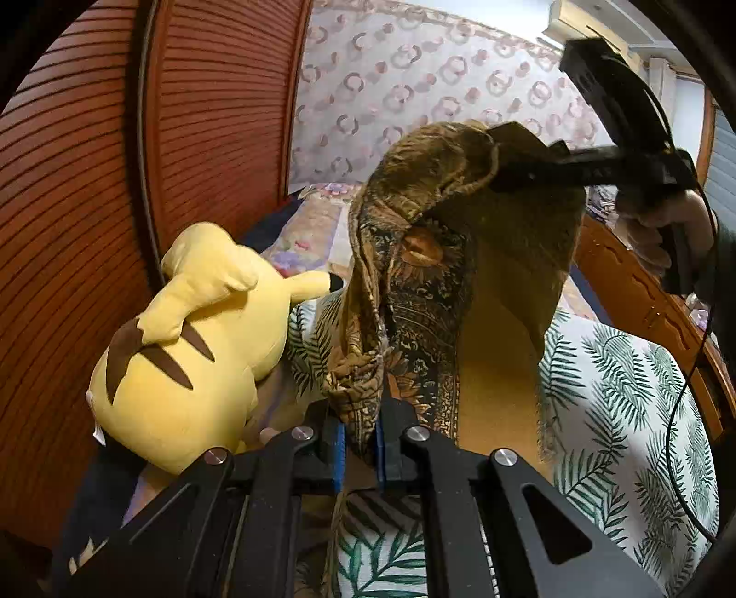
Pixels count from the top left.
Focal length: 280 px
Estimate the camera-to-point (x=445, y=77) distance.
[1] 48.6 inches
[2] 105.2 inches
1

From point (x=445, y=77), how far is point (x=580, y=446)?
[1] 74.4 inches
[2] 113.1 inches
1

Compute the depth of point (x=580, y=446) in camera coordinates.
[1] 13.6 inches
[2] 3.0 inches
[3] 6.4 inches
3

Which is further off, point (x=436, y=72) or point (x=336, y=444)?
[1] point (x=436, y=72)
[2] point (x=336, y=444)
1

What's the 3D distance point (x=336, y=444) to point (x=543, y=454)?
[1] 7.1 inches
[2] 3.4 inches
1

